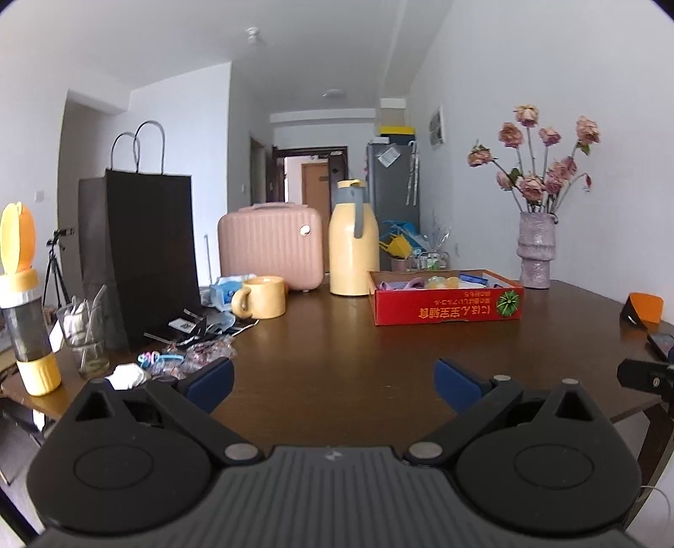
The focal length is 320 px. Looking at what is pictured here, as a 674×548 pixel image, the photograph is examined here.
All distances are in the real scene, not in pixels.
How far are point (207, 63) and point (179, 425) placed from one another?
370.2cm

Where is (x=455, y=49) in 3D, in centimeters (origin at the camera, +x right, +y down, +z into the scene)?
(87.1, -168.5, 171.2)

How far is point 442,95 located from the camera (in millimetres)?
2171

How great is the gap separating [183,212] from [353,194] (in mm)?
431

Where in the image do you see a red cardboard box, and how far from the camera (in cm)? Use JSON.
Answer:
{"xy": [447, 306], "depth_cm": 59.7}

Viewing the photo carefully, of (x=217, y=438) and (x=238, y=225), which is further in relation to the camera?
(x=238, y=225)

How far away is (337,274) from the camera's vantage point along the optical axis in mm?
862

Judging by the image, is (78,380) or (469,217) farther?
(469,217)

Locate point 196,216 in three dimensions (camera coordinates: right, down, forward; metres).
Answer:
(-1.432, -0.675, 2.976)

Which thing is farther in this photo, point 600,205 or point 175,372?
point 600,205

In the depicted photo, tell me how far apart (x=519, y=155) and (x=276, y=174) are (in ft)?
12.996

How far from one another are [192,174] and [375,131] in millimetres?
3097

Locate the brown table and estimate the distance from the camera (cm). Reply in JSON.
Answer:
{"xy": [346, 354], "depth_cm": 49.1}

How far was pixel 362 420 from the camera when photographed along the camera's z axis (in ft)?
1.052

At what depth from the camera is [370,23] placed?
82.00 inches

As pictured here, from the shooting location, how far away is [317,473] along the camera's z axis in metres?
0.051

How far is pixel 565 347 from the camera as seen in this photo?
437 millimetres

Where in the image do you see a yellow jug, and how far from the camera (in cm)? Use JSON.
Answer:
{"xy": [353, 245], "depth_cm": 82.5}

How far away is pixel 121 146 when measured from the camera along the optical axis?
2.820 m

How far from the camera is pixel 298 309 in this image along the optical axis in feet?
2.449
